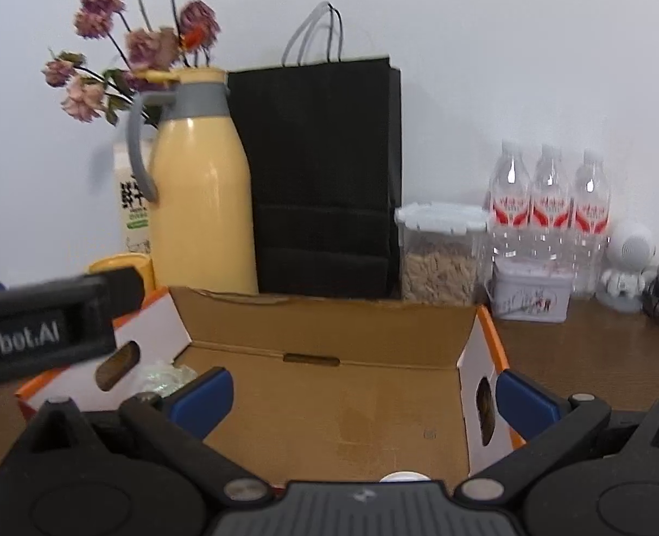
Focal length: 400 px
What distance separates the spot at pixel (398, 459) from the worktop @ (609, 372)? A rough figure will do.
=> 26 centimetres
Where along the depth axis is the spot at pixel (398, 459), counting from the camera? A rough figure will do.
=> 27 centimetres
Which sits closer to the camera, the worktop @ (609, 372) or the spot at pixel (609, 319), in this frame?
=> The worktop @ (609, 372)
